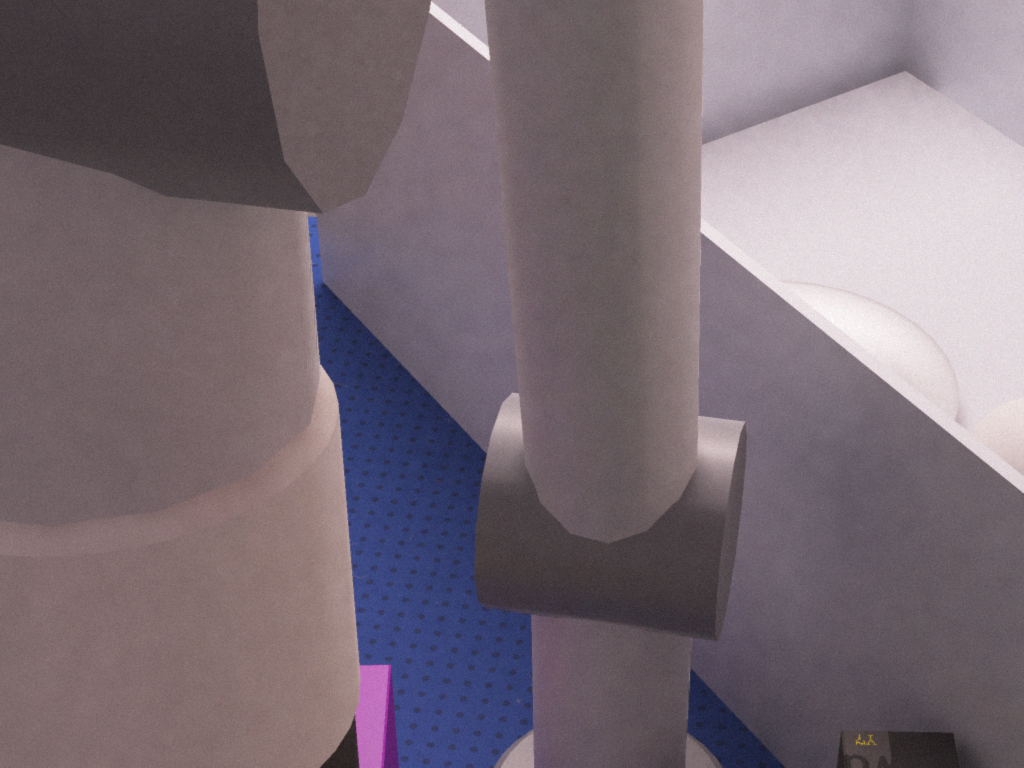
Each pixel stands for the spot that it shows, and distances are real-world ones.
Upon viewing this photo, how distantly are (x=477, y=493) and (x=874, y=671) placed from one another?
0.270m

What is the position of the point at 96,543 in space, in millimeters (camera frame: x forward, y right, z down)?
(237, -47, 18)

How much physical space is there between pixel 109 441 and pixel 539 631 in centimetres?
49.7

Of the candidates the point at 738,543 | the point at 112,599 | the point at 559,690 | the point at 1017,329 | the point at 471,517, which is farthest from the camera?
the point at 1017,329

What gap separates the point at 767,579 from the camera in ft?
2.644

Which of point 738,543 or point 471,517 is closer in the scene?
point 738,543

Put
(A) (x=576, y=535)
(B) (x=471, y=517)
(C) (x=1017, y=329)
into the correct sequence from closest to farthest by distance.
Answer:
(A) (x=576, y=535) → (B) (x=471, y=517) → (C) (x=1017, y=329)

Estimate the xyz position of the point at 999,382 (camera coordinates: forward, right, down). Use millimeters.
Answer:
(1033, 240, -1)

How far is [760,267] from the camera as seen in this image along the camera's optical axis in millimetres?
741

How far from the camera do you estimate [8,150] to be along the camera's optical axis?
8.44 inches

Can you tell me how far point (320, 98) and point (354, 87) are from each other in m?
0.013

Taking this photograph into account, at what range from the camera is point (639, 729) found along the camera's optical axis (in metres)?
0.729

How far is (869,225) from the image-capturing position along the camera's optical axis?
3.743ft

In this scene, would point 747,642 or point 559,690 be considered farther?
point 747,642

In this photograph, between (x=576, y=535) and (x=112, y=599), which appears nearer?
(x=112, y=599)

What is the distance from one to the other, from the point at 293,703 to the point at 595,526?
0.405 m

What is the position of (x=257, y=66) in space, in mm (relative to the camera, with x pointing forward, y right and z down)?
(195, -24, -29)

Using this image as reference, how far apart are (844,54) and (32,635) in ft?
3.426

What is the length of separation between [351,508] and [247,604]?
2.386 feet

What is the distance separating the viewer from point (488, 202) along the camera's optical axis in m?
0.904

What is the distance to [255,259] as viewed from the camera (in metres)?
0.236

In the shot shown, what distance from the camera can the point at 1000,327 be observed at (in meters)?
1.068

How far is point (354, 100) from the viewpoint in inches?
8.90
